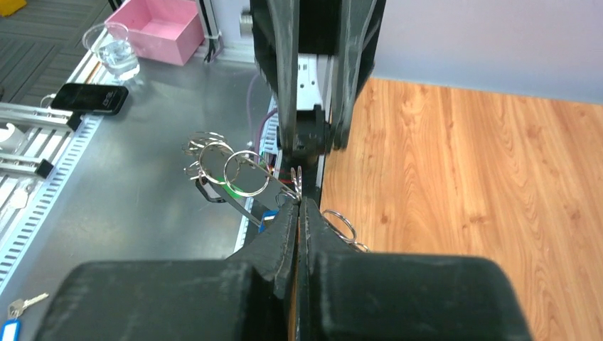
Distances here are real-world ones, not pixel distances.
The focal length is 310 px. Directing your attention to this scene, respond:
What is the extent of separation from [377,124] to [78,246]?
59.1cm

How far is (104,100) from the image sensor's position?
0.637m

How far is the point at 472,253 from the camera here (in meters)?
0.510

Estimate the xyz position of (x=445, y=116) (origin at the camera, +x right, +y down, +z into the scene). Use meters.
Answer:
(0.316, -0.112, 0.654)

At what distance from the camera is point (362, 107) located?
0.661 m

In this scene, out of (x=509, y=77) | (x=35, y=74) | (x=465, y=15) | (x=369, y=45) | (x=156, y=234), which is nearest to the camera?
(x=369, y=45)

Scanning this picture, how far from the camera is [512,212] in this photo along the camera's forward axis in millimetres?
548

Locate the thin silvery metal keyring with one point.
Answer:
(297, 181)

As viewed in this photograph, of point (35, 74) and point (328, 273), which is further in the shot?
point (35, 74)

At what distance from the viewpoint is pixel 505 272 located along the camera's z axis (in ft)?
1.625

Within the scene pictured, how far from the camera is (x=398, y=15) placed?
62.4 centimetres

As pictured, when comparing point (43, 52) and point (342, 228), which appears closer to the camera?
point (342, 228)

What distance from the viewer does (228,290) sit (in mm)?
32

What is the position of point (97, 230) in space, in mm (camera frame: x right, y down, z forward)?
(-343, 105, 516)

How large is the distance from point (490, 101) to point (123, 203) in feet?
2.576

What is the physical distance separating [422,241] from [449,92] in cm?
36.7

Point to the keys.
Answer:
(237, 186)

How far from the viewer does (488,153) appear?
610 mm

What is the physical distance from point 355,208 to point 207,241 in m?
0.262
